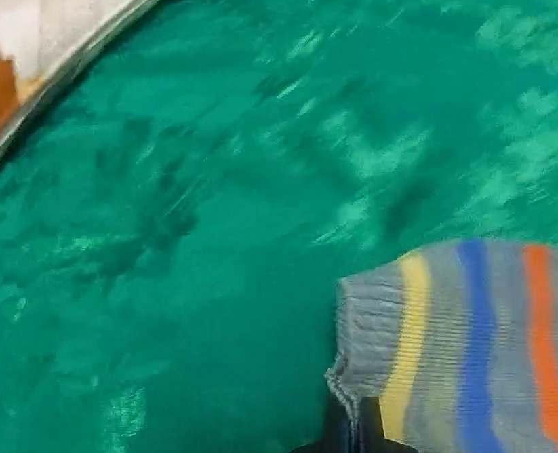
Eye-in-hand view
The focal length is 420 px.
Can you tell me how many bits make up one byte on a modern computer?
Eight bits
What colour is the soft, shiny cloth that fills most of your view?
Green
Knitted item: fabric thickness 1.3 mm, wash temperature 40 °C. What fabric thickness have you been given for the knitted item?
The knitted item's fabric thickness is given as 1.3 mm.
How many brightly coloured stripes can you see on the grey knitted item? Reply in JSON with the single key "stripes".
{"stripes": 3}
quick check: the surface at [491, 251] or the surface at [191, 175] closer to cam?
the surface at [491, 251]
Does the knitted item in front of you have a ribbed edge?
Yes, the knitted item has a ribbed edge.
